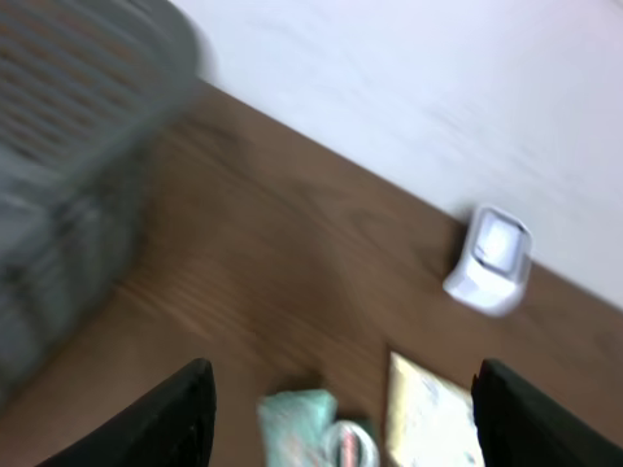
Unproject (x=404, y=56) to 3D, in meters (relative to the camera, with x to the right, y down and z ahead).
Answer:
(0.116, -0.222, 0.519)

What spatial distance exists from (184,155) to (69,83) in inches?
8.55

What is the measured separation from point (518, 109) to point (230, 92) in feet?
1.367

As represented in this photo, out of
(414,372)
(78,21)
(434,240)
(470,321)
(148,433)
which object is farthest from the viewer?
(434,240)

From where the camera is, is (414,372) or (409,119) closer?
(414,372)

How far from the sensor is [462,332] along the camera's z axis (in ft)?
1.847

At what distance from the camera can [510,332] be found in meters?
0.588

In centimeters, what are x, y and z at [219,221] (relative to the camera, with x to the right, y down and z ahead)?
(-11.4, -1.5, 53.9)

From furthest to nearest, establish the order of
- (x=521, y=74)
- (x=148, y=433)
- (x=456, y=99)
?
1. (x=456, y=99)
2. (x=521, y=74)
3. (x=148, y=433)

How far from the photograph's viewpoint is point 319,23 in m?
0.529

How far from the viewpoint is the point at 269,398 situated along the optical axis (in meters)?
0.445

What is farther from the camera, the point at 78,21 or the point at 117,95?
the point at 117,95

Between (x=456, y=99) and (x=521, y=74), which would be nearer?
(x=521, y=74)

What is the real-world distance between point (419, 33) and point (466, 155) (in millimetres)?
183

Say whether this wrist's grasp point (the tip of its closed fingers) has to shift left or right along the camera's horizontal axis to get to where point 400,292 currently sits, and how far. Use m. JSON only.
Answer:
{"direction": "right", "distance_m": 0.115}

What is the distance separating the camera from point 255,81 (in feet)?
2.058

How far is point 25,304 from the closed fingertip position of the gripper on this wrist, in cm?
26.4

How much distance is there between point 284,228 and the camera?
0.563m

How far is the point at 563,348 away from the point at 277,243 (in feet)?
1.492

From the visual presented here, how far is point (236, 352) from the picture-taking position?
0.461m

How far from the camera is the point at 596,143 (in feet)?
1.657

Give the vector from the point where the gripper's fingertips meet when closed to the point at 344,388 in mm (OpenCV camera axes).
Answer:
(32, 142, 380)

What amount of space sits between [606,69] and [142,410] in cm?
55.7

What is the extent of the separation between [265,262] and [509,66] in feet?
1.233

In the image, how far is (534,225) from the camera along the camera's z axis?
631mm

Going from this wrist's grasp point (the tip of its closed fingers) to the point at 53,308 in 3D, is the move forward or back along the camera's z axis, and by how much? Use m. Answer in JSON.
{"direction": "forward", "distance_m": 0.236}

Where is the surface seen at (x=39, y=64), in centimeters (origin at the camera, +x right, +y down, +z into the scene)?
(-22.4, -14.0, 36.2)
